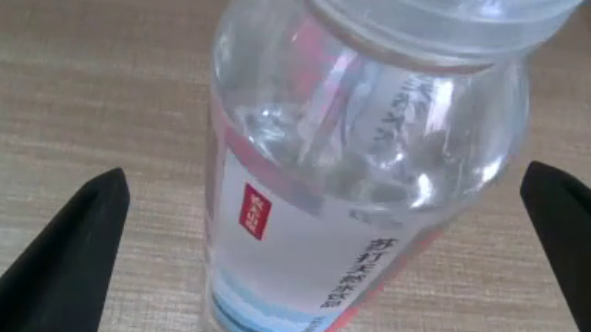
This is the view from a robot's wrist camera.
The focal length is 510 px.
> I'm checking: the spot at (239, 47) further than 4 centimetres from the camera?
Yep
